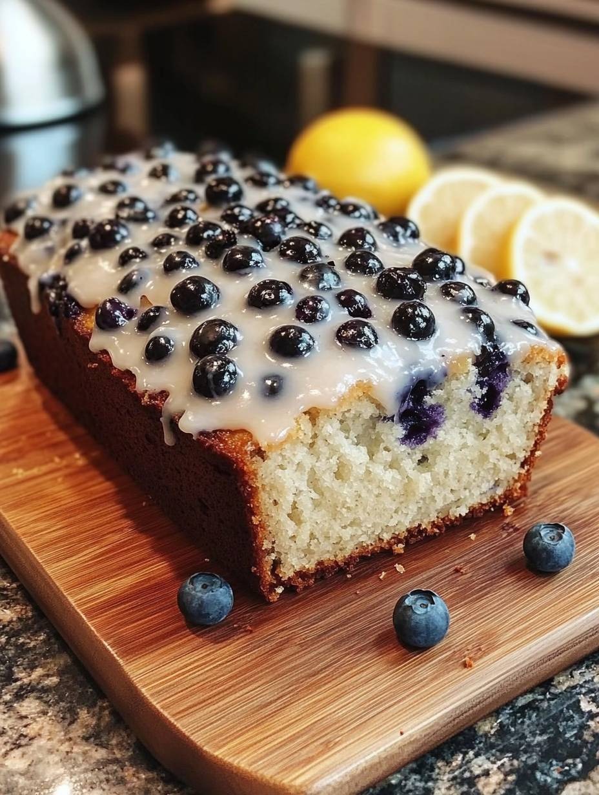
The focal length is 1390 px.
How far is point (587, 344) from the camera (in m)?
0.574
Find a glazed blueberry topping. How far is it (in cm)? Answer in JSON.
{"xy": [400, 284], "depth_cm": 44.6}
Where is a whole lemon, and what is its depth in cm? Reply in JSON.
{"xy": [362, 157], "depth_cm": 65.0}
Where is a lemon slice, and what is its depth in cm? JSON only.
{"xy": [493, 222], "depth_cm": 58.5}
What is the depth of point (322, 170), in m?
0.651
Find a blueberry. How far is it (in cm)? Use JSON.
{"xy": [421, 619], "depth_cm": 41.1}
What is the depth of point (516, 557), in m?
0.447
